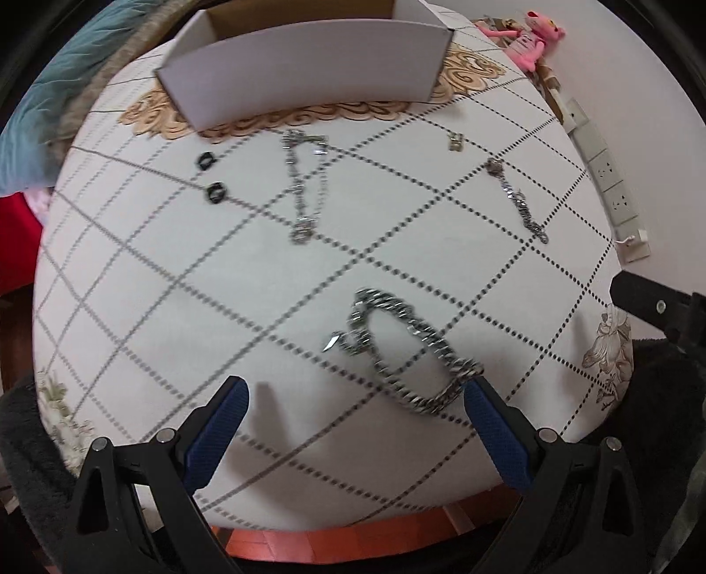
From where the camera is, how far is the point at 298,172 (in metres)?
0.146

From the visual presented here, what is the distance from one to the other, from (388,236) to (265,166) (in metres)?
0.087

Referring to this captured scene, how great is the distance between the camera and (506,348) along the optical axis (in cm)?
13.5

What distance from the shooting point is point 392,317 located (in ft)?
0.442

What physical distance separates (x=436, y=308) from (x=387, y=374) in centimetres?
4.2

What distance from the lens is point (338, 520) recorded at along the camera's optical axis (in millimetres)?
116

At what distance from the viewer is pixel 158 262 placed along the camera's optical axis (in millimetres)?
134

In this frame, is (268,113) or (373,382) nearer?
(373,382)

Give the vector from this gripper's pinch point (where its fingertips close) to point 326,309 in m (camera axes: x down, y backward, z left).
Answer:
(-0.030, -0.004, 0.014)

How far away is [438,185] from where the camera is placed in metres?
0.148

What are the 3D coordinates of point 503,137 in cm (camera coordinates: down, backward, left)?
(-12.6, -15.9, -11.5)

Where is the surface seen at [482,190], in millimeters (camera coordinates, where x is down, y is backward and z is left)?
(-70, -149, -81)

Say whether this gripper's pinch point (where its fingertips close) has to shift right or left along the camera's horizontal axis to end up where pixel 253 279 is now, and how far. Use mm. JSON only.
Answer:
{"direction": "left", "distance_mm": 53}

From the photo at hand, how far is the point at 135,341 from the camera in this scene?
0.126 metres

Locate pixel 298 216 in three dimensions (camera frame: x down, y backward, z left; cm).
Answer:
(-4.6, -14.1, 3.1)

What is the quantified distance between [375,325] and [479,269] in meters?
0.068

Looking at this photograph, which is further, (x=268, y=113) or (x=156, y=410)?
(x=268, y=113)

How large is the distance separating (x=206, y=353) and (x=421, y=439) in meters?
0.123

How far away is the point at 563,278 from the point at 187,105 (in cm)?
27.9

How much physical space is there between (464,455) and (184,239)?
0.673 feet

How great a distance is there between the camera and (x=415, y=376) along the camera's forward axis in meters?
0.131

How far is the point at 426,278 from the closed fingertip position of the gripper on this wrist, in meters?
0.060

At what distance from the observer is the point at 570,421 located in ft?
0.421

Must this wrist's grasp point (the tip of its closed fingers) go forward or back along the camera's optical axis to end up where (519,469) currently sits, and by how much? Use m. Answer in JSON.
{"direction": "back", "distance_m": 0.072}
